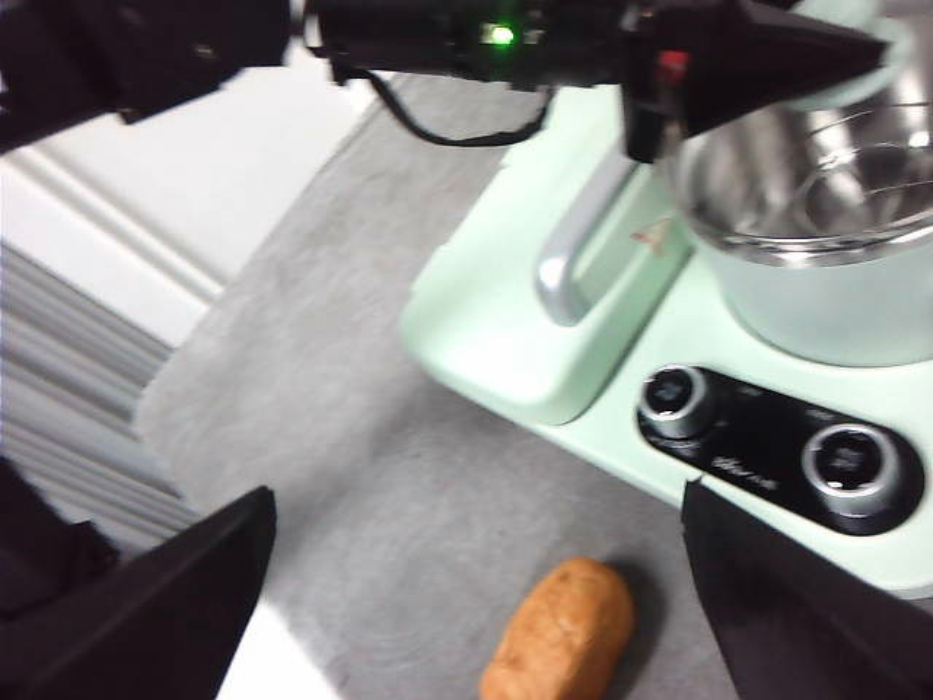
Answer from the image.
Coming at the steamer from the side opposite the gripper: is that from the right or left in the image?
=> right
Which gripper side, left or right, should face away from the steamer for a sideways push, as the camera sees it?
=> left
